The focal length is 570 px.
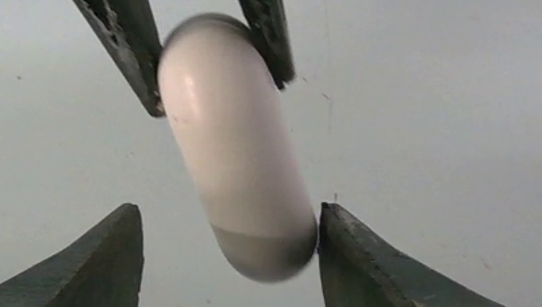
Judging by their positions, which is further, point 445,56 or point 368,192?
point 445,56

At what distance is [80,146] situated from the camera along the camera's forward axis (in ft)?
1.284

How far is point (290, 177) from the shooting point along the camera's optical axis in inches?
4.92

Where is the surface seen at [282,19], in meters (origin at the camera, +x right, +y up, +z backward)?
(0.002, 0.028, -0.121)

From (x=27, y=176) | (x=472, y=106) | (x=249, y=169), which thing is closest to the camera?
(x=249, y=169)

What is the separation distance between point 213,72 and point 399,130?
0.310m

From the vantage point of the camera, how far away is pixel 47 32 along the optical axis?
1.347 feet

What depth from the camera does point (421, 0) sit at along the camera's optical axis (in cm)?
43.5

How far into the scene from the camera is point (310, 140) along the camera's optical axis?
403 millimetres

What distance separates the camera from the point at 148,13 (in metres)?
0.126

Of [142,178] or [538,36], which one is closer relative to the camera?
[142,178]

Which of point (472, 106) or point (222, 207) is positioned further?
point (472, 106)

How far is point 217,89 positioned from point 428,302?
0.188 feet

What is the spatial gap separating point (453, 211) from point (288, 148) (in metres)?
0.299

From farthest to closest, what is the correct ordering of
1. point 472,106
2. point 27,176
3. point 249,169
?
1. point 472,106
2. point 27,176
3. point 249,169

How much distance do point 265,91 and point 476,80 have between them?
33.7cm

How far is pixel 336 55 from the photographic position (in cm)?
42.0

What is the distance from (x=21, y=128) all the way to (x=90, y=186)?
6.7cm

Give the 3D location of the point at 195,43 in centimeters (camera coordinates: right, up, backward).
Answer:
(-1.6, 2.3, -11.8)

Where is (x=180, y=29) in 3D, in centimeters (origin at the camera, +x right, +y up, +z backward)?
(-2.0, 2.7, -12.3)

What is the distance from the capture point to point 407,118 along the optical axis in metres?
0.411

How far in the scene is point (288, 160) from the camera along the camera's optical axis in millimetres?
125

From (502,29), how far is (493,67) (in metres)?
0.031
